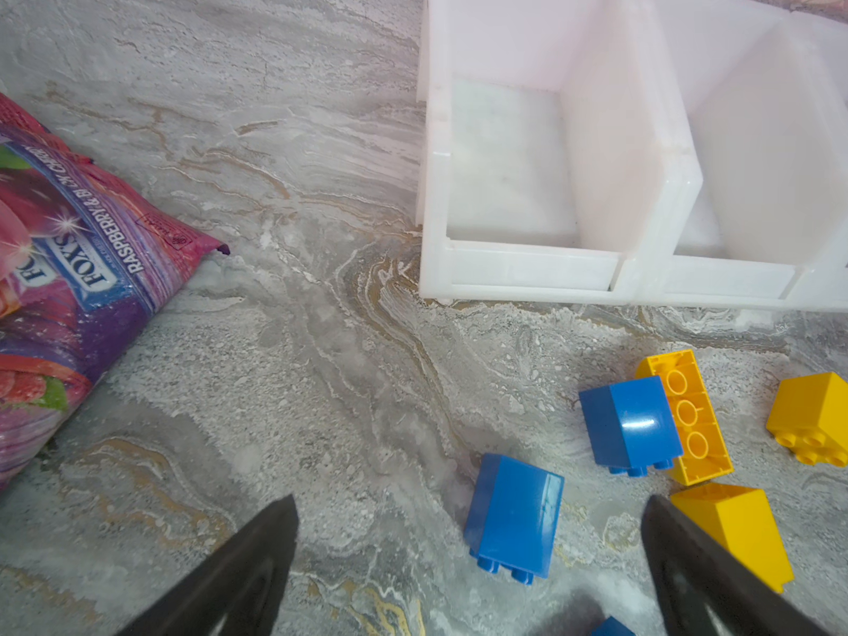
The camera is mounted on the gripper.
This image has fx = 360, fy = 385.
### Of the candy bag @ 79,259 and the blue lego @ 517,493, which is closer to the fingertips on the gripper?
The blue lego.

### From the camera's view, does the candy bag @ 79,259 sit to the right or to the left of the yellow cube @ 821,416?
Left.

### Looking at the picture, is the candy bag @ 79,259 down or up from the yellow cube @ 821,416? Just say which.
Up.

